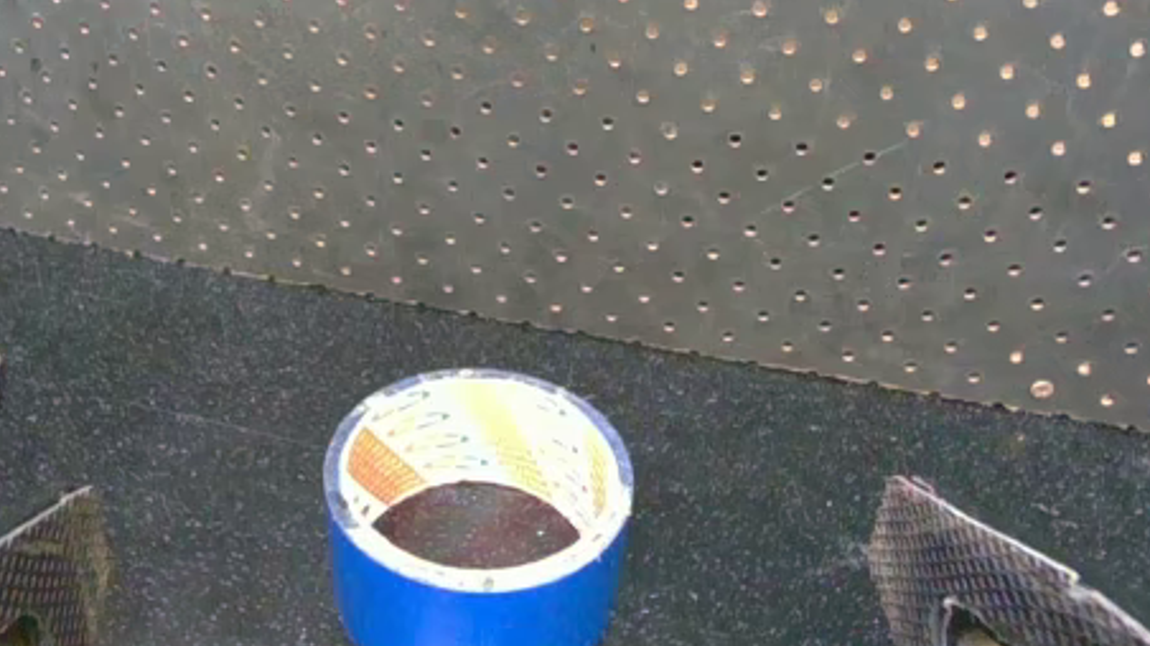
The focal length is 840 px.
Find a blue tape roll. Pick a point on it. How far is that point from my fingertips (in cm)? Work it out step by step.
Where the fingertips would meet: pixel (494, 495), depth ≈ 9.9 cm
Blue tape roll: pixel (459, 626), depth ≈ 22.1 cm
Forward = object depth - fingertip depth = 22.1 - 9.9 = 12.2 cm
Right of the fingertips ≈ -0.9 cm
Down from the fingertips ≈ 7.3 cm
Distance = √(forward² + right² + down²) = √(12.2² + (-0.9)² + 7.3²) = 14.2 cm
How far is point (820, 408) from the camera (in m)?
0.353
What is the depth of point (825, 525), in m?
0.299
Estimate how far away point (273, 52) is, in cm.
37.0
